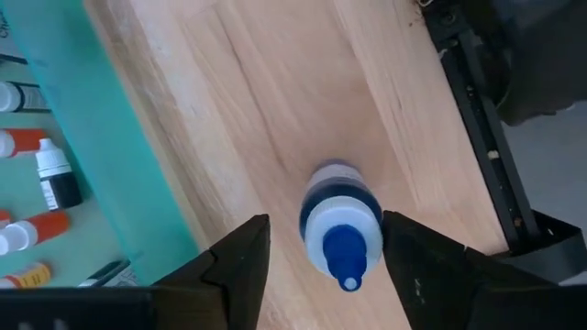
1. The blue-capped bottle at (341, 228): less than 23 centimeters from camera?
Yes.
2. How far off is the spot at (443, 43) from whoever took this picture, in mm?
178 millimeters.
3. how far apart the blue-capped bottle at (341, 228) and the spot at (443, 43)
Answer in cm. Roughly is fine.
14 centimeters.
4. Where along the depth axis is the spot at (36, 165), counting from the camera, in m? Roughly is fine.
0.22 meters.
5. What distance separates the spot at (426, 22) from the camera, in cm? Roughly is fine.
18 centimeters.
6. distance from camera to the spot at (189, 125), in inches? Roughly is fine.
8 inches.
